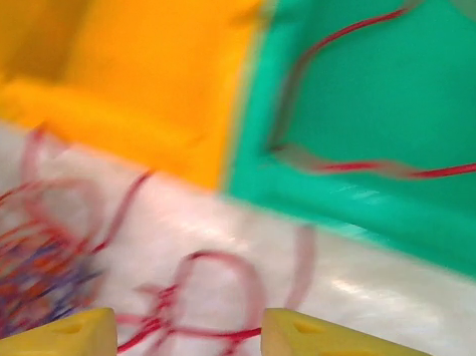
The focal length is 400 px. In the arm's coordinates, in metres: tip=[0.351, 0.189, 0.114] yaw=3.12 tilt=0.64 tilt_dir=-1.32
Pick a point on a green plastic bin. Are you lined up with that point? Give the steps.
Green plastic bin: at (409, 89)
Spot straight below the gripper: (230, 285)
Gap right in the picture ≈ 0.088 m
Gap up in the picture ≈ 0.091 m
Picture right, in the arm's axes = (cos(yaw), sin(yaw)) = (cos(3.12), sin(3.12)) = (-1.000, 0.022)
Picture up, in the arm's axes = (-sin(yaw), cos(yaw)) = (-0.022, -1.000)
Move = gap right × picture right + gap up × picture up = 0.088 × (-1.000, 0.022) + 0.091 × (-0.022, -1.000) = (-0.090, -0.089) m
Target = tip + move = (0.351, 0.189) + (-0.090, -0.089) = (0.261, 0.100) m
Distance to move = √((-0.090)² + (-0.089)²) = 0.127 m
Lined up (within 0.02 m)? 0.127 ≥ 0.02, so no
